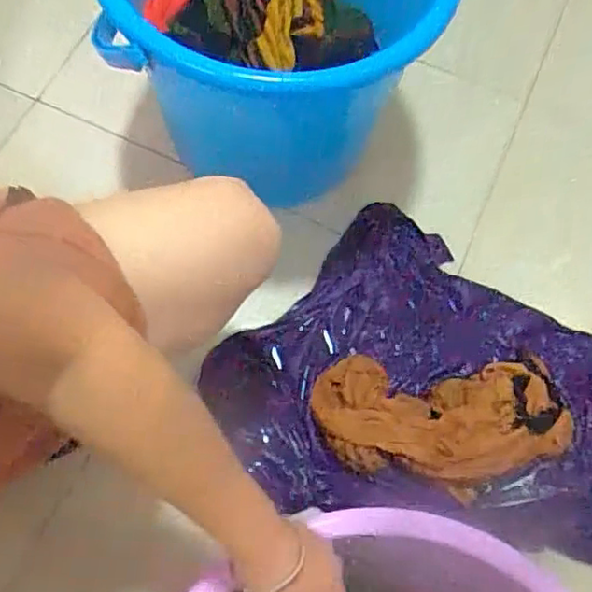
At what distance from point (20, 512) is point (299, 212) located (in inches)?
17.61

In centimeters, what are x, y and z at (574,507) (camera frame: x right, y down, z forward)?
(29.8, 22.6, 66.6)

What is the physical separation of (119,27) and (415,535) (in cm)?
48.7

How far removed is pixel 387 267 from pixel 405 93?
221 mm

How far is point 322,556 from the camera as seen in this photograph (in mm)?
438

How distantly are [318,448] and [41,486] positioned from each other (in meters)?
0.29

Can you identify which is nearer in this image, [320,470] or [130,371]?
[130,371]

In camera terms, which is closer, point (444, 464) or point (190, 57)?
point (190, 57)

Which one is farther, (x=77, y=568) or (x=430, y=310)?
(x=430, y=310)

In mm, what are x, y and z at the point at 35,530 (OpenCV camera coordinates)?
(-268, 241, 640)

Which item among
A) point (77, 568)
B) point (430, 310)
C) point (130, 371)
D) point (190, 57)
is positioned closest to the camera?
point (130, 371)

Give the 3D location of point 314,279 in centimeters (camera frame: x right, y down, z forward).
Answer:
(2.2, -1.9, 73.6)

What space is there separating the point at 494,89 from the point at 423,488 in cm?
53.1

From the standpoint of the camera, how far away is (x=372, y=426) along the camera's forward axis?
0.65m

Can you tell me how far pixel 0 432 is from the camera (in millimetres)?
427

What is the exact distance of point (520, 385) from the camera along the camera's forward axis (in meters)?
0.67

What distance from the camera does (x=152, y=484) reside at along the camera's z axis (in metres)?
0.36

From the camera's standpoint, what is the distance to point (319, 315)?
2.376ft

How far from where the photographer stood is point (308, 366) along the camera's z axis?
2.247ft

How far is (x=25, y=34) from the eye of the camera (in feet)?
2.96

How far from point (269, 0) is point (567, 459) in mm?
572

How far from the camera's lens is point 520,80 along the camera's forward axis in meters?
0.84

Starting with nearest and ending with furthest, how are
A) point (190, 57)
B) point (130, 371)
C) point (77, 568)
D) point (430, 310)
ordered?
point (130, 371) < point (190, 57) < point (77, 568) < point (430, 310)
